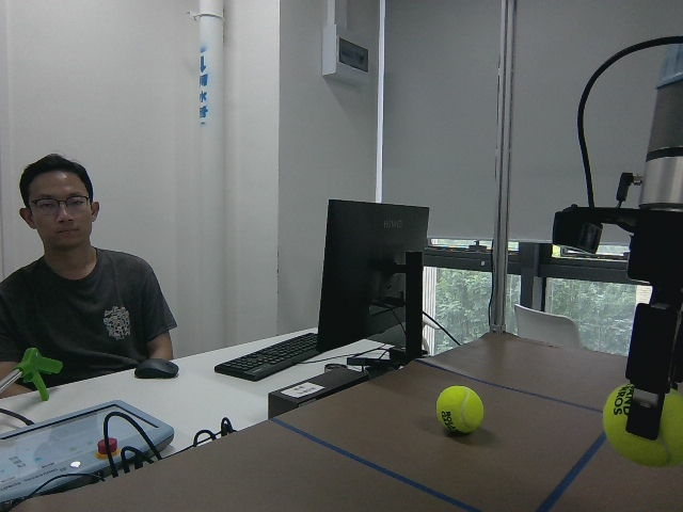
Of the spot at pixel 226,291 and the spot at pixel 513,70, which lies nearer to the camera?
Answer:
The spot at pixel 513,70
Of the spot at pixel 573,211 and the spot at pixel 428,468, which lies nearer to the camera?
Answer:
The spot at pixel 573,211
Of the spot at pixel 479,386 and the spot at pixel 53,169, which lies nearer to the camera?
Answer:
The spot at pixel 479,386
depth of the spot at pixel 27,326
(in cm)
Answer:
Around 135 cm
